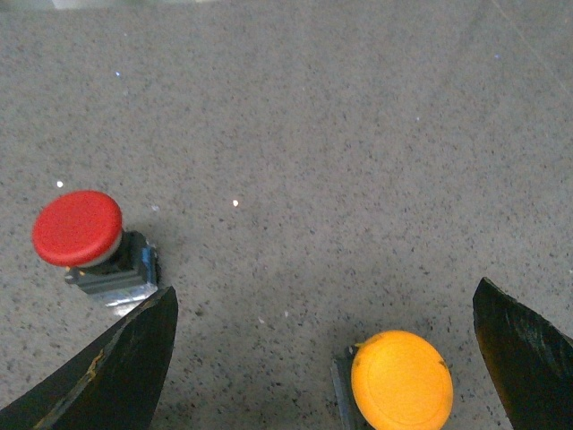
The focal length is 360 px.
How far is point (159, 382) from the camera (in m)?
0.090
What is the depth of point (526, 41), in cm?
39.3
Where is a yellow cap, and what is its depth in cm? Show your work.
Location: (400, 381)
Opposite edges: (351, 380), (451, 380)
Apparent size = 451 − 351 = 100 px
True size ≈ 3.4 cm
Distance = focal length × true size / apparent size = 360 × 3.4 / 100 = 12.2 cm
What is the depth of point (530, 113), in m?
0.326
